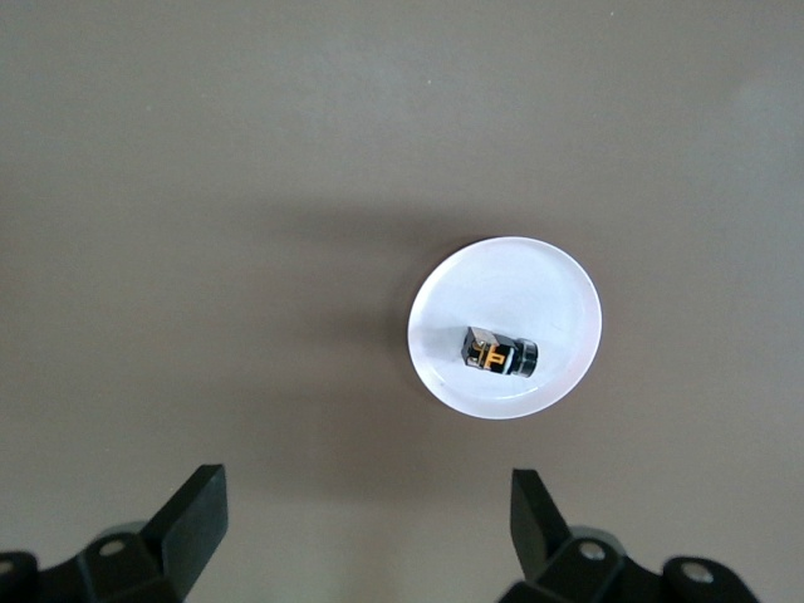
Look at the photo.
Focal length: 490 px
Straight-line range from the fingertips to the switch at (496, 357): 12.0 inches.
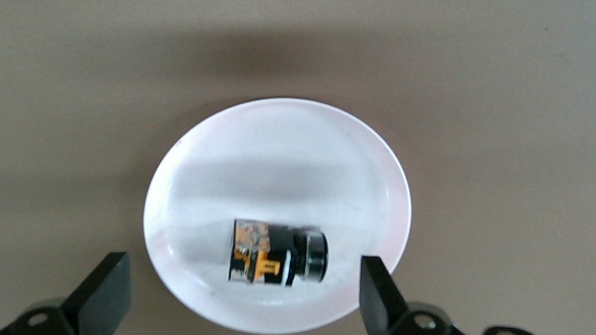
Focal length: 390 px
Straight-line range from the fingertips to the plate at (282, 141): 4.6 inches.
